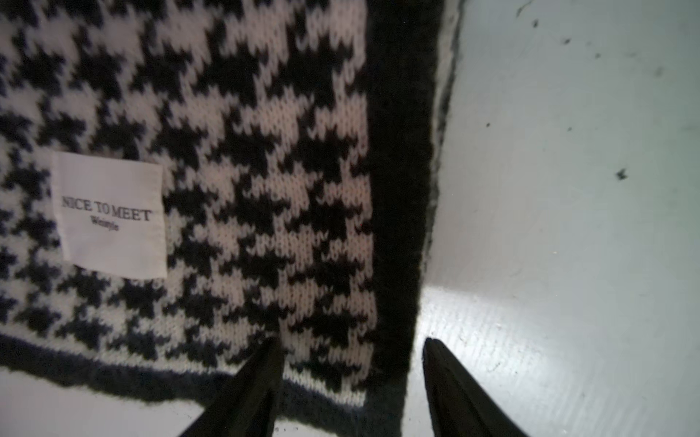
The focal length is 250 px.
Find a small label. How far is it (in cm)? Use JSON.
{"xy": [105, 193], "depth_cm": 8.9}
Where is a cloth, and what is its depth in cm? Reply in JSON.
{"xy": [275, 99], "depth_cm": 7.0}
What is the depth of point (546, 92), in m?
0.096
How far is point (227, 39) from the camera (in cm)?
6.7
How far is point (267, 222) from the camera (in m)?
0.082
